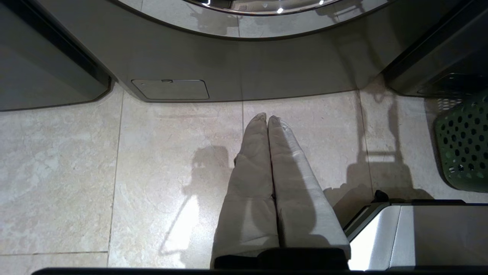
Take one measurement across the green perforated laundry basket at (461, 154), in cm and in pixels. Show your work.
Physical size ≈ 21.8 cm
Opposite edges: (461, 103), (461, 189)
Size in the image = 189 − 103 = 86 px
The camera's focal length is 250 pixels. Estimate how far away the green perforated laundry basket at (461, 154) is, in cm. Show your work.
Distance = focal length × physical size ÷ size in the image = 250 × 21.8 ÷ 86 = 63.4 cm
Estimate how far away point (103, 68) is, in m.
0.512
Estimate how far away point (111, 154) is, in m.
0.663
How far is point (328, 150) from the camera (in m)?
0.675
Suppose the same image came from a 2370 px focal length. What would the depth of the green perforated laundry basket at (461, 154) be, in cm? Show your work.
Distance = focal length × physical size ÷ size in the image = 2370 × 21.8 ÷ 86 = 600.8 cm
